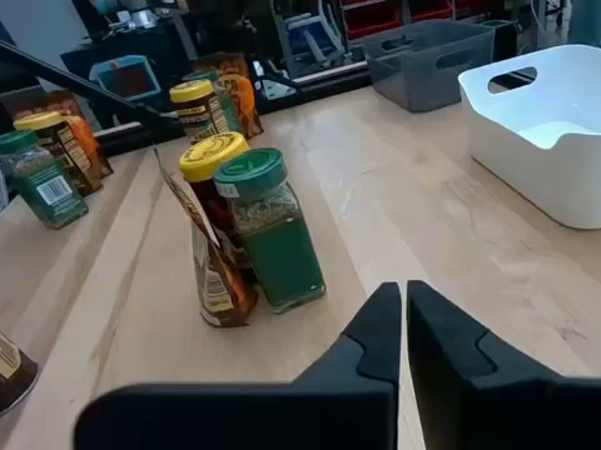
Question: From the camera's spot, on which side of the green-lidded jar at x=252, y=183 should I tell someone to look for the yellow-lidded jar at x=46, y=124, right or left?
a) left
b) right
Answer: a

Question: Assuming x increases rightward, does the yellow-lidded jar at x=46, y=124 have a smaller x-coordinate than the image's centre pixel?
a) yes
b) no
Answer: a

